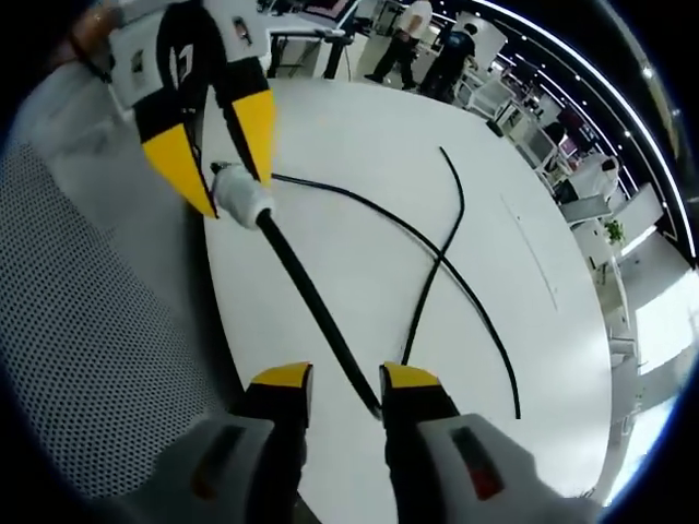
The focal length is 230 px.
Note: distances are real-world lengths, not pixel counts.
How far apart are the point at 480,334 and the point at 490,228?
0.691 feet

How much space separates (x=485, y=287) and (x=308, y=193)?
0.907ft

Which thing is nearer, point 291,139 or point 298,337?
point 298,337

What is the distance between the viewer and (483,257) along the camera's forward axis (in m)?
0.321

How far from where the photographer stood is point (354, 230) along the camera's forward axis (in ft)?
0.871

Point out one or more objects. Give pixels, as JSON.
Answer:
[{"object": "cable", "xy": [308, 286]}]

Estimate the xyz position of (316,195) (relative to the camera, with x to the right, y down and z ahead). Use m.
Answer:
(-0.041, -0.085, 0.272)

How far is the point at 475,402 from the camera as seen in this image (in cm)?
21.3

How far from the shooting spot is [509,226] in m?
0.396

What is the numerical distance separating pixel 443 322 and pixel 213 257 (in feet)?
0.856

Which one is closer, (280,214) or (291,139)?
(280,214)

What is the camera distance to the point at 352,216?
0.898 ft

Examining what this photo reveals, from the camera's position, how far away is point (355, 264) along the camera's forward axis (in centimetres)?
24.6

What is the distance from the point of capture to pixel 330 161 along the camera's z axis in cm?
30.7

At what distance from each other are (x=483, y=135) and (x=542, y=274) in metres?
0.548

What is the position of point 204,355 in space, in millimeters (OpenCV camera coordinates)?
(-131, 81, 168)

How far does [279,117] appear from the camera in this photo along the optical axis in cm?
32.7

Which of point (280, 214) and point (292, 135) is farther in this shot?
point (292, 135)
